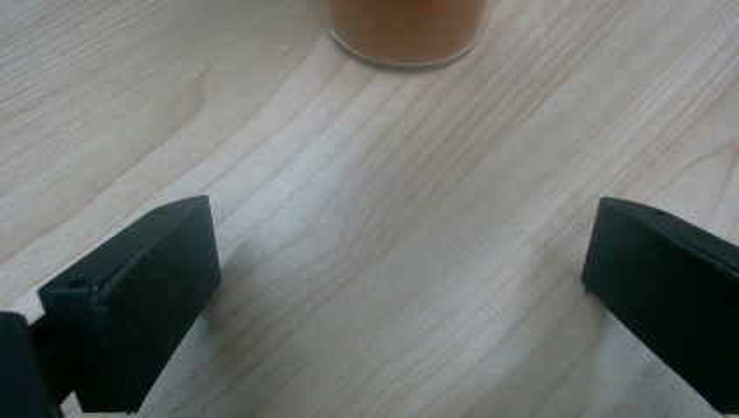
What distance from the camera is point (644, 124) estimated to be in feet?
0.517

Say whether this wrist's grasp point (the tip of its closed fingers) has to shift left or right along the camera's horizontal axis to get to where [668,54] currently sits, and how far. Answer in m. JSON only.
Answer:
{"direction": "right", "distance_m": 0.127}

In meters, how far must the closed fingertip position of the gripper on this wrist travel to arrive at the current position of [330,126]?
0.066

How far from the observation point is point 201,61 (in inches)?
6.74

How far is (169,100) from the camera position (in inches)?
6.41

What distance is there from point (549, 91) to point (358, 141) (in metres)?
0.087

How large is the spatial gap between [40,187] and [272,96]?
0.097 m

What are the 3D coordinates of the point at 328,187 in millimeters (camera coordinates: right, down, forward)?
(-16, -9, 148)

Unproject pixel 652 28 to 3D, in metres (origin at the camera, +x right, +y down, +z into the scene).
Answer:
(0.134, -0.086, 0.178)

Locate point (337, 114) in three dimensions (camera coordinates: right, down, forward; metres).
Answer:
(-0.014, -0.040, 0.159)

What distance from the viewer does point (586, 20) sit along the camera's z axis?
18.0cm

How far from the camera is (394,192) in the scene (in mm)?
148

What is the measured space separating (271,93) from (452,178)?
0.282 ft

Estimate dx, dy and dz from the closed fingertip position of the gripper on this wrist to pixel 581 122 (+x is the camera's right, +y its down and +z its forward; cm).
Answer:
(7.9, -4.4, 4.5)

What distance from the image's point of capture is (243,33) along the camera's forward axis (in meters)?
0.176

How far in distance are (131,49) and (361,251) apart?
5.61 inches

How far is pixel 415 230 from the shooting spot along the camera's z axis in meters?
0.143

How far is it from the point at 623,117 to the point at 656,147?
0.018 meters

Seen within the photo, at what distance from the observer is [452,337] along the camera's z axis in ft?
0.419

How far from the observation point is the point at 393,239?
142 millimetres

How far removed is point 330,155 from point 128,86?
0.096 meters
